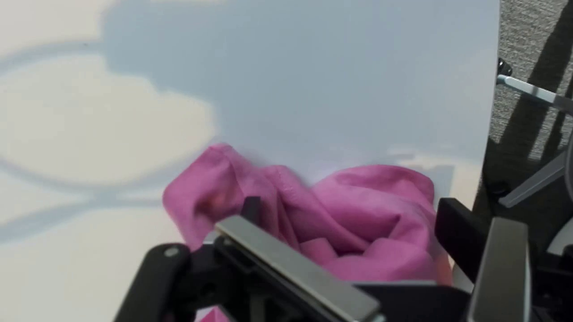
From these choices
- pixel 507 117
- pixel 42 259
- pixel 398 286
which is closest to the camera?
pixel 398 286

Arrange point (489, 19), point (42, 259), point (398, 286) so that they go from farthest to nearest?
point (42, 259) > point (489, 19) > point (398, 286)

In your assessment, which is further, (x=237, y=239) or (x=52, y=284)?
(x=52, y=284)

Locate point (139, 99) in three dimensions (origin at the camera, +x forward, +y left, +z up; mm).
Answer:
(172, 78, 33)

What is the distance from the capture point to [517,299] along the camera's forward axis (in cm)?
7.7

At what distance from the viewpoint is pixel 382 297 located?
0.279 ft

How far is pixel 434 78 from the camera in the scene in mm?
174

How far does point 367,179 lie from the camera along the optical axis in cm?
17.6

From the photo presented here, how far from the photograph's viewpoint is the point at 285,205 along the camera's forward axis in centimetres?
17.7

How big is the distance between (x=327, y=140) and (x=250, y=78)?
0.182ft

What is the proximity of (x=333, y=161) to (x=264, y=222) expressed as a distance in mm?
61

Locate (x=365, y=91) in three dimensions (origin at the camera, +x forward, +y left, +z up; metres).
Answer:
(0.181, -0.042, 0.040)

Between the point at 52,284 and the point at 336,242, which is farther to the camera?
the point at 52,284

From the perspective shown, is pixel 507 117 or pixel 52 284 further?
pixel 507 117

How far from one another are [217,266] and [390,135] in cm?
12.6

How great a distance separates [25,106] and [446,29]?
21.6 cm

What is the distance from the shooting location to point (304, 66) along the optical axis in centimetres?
17.4

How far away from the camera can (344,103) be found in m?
0.183

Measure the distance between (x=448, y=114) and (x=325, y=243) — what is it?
0.096 metres

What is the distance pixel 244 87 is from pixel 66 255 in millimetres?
150

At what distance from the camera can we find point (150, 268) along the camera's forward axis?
0.094 meters

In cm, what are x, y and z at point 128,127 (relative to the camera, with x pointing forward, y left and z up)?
(17.7, 8.6, 1.9)

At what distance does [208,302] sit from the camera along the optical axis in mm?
112
